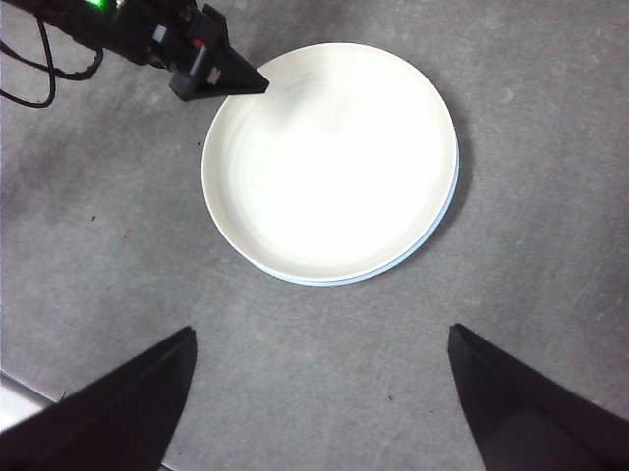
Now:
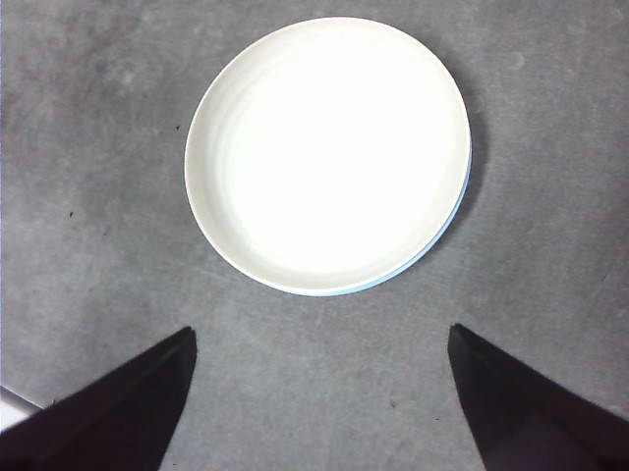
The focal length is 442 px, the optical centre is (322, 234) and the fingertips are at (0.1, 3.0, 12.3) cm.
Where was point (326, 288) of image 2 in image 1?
[334, 277]
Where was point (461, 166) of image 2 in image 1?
[447, 178]
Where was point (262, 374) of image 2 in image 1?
[268, 368]
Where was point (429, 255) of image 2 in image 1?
[426, 262]
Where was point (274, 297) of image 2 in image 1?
[282, 298]
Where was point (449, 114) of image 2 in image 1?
[439, 132]
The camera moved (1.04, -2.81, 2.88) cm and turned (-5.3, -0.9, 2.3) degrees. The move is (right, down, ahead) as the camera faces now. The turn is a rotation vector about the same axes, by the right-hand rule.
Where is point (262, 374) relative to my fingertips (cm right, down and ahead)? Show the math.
Match in image 1: (268, 368)
Lens distortion: small
Corrected for the turn = (268, 368) rotated by (5.3, 0.9, -2.3) degrees = (281, 326)
Parallax in y = 326 - 374 = -48 px
Pixels from centre = 326 - 234 = 92 px
Depth = (focal length * move down - pixels from centre * move ahead) / parallax = (442 * (-2.81) - 92 * 2.88) / (-48) = (-1242.02 - 264.96) / (-48) = -1506.98 / (-48) = 31.4 cm
Right of the camera = (x - centre x) * depth / focal length = (262 - 322) * 31.4 / 442 = -4.3 cm
Down from the camera = (y - centre y) * depth / focal length = (374 - 234) * 31.4 / 442 = 9.9 cm
From the fingertips = (right, down, depth) - fingertips = (-4.3, 9.9, 31.4) - (0.1, 3.0, 12.3) = (-4.4, 6.9, 19.1) cm
Would the fingertips close on that exact spot? no
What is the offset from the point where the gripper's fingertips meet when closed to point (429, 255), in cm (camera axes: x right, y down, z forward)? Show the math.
Match in image 1: (426, 262)
Lens distortion: small
Corrected for the turn = (426, 262) rotated by (5.3, 0.9, -2.3) degrees = (433, 217)
Parallax in y = 217 - 255 = -38 px
Pixels from centre = 217 - 234 = -17 px
Depth = (focal length * move down - pixels from centre * move ahead) / parallax = (442 * (-2.81) - (-17) * 2.88) / (-38) = (-1242.02 - (-48.96)) / (-38) = -1193.06 / (-38) = 31.4 cm
Right of the camera = (x - centre x) * depth / focal length = (429 - 322) * 31.4 / 442 = 7.6 cm
Down from the camera = (y - centre y) * depth / focal length = (255 - 234) * 31.4 / 442 = 1.5 cm
From the fingertips = (right, down, depth) - fingertips = (7.6, 1.5, 31.4) - (0.1, 3.0, 12.3) = (7.5, -1.5, 19.1) cm
Would the fingertips close on that exact spot? no
